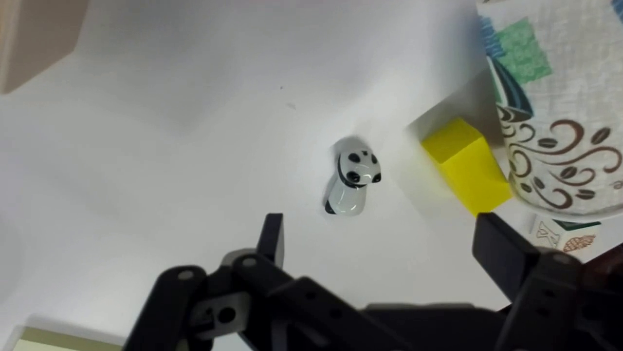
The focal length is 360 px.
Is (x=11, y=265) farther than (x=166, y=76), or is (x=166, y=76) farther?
(x=11, y=265)

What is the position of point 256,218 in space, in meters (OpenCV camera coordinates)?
(-0.041, 0.028, 0.249)

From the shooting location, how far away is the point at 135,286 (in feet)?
0.867

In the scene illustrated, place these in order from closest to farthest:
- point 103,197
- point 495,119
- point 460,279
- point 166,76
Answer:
point 166,76 < point 103,197 < point 495,119 < point 460,279

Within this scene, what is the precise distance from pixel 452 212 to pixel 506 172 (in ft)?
0.161

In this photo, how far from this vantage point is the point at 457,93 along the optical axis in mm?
223

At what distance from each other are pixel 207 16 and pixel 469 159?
0.552ft

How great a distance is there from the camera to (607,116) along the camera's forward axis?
159 mm

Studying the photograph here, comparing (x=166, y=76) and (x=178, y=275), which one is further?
(x=166, y=76)

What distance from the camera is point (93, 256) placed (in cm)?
24.2

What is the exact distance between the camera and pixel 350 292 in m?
0.316

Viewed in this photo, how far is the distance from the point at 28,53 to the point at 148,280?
18.4 centimetres

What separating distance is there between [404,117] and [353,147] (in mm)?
37

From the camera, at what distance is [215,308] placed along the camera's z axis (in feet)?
0.365

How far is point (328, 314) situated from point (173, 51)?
0.154 m

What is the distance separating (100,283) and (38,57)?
0.588 feet

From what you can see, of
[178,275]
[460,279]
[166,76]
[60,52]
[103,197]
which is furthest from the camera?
[460,279]

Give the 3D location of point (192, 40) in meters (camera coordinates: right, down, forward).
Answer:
(-0.061, -0.069, 0.179)

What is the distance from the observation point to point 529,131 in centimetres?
18.1

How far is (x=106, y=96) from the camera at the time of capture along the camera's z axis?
0.186 metres

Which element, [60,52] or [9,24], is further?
[60,52]

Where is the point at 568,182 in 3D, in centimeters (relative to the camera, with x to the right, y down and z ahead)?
(12.8, 0.2, 18.0)

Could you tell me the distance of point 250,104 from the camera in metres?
0.203
